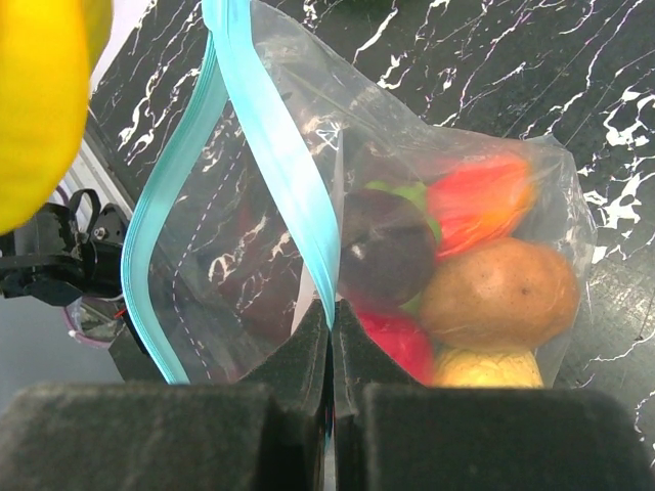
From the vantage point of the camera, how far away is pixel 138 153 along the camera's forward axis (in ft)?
1.809

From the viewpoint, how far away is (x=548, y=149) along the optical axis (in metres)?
0.316

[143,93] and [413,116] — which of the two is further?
[143,93]

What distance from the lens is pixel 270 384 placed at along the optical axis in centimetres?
8.0

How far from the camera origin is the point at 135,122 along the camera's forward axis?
56.7 cm

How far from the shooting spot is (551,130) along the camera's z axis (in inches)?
12.57

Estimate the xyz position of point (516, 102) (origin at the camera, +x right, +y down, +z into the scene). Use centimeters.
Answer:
(14.4, -10.9, 33.5)

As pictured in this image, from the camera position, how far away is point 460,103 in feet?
1.173

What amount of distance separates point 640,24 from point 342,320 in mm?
331

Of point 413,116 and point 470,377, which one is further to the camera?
point 413,116

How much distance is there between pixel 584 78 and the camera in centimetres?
31.5

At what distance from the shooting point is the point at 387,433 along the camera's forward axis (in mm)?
32

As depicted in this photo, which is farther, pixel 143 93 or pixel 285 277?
pixel 143 93

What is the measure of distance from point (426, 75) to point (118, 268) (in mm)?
360

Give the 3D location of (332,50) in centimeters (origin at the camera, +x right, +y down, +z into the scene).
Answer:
(0.5, -18.9, 43.0)

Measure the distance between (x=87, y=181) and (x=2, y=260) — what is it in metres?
0.248

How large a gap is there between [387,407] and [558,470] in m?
0.012

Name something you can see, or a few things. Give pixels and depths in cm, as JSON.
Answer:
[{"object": "light-blue zipper", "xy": [269, 133], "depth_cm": 12.8}]
